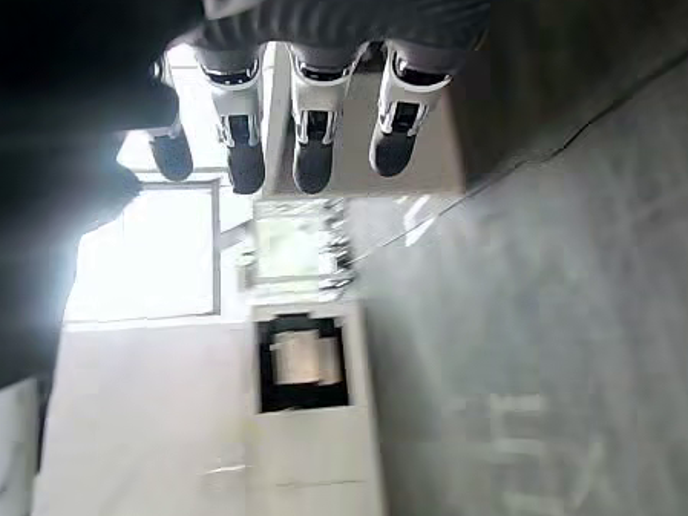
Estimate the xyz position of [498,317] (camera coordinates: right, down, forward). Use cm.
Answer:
(41.6, 16.5, 140.7)

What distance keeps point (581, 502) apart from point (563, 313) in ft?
1.33

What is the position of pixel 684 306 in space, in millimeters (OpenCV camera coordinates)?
(551, 80, 885)

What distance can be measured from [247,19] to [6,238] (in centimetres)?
6.1

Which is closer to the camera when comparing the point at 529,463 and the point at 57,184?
the point at 57,184

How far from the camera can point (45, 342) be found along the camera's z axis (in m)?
0.07

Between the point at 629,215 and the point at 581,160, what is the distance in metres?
0.17

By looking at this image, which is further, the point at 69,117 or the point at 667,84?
the point at 667,84

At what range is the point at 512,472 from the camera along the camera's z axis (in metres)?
1.38

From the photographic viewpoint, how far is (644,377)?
3.181ft

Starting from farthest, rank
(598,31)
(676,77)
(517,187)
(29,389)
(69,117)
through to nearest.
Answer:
(517,187) → (598,31) → (676,77) → (29,389) → (69,117)

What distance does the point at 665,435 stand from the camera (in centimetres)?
92.9

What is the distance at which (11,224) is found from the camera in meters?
0.06

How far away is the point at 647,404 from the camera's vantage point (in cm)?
96.5

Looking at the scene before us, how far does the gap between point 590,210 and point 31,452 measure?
112.8 cm

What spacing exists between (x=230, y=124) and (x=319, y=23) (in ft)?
0.28

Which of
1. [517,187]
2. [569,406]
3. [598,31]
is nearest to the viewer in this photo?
[598,31]

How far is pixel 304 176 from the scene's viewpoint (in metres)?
0.24

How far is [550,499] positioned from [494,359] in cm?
35.9

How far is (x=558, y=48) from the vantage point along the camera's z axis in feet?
3.72

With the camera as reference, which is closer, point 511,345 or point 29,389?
point 29,389

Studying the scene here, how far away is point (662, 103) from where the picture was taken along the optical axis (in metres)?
0.90

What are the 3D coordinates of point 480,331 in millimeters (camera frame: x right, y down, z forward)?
(393, 218, 1502)
